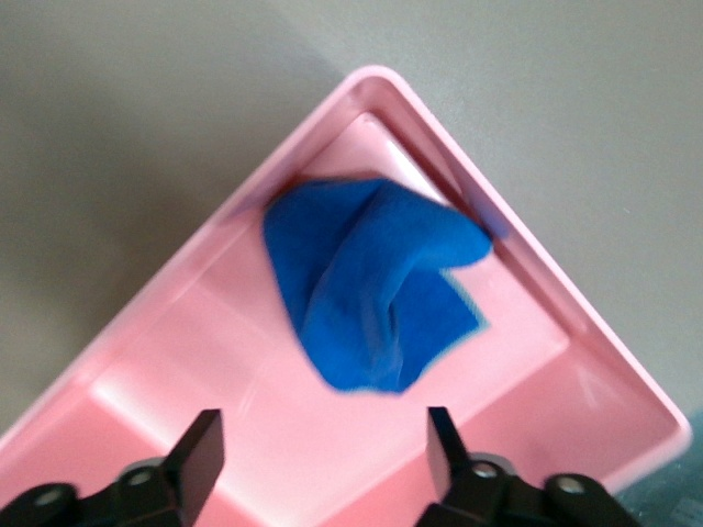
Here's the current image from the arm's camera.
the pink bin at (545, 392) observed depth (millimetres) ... 294
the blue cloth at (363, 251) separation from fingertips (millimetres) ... 99
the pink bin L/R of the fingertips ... right
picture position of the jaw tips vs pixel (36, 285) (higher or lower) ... lower
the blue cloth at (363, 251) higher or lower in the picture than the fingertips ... higher
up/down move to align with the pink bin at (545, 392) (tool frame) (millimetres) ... 44 down
